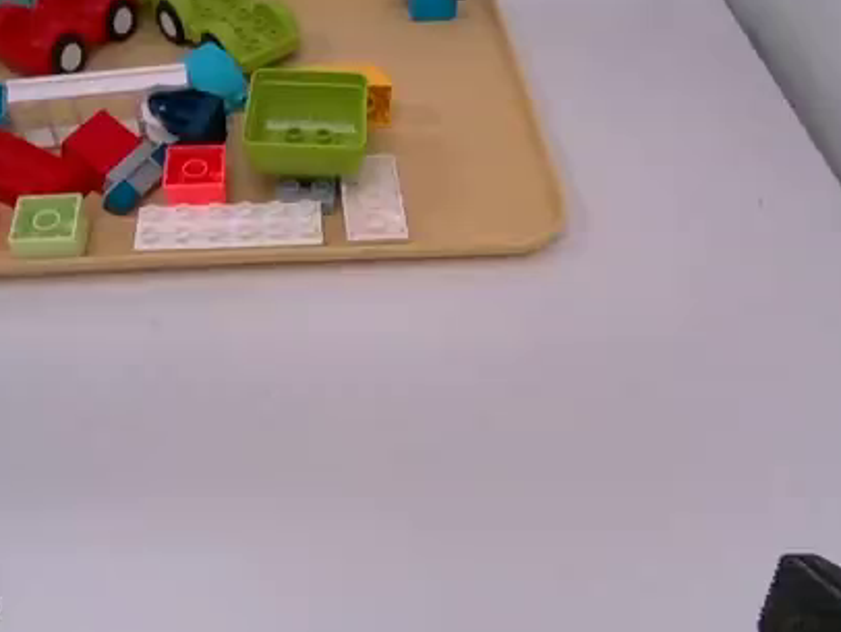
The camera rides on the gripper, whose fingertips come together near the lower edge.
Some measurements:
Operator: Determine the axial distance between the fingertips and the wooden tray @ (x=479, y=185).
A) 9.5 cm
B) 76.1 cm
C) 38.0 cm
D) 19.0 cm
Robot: C
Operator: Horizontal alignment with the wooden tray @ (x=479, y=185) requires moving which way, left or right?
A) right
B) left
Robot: A
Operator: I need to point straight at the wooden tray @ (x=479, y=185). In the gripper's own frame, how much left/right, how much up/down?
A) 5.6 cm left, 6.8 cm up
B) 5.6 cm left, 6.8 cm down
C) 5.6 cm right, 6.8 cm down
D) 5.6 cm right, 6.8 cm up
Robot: C
